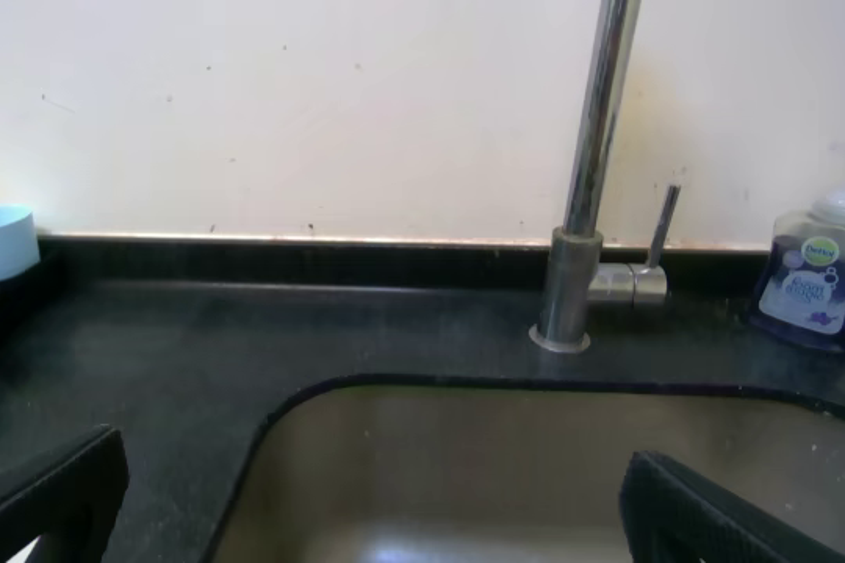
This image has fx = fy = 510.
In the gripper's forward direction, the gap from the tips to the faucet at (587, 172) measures 0.32 metres.
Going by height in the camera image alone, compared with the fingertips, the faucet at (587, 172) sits higher.
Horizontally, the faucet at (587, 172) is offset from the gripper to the right.
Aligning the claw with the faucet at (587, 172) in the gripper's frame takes 0.16 metres to the right and 0.03 metres down.
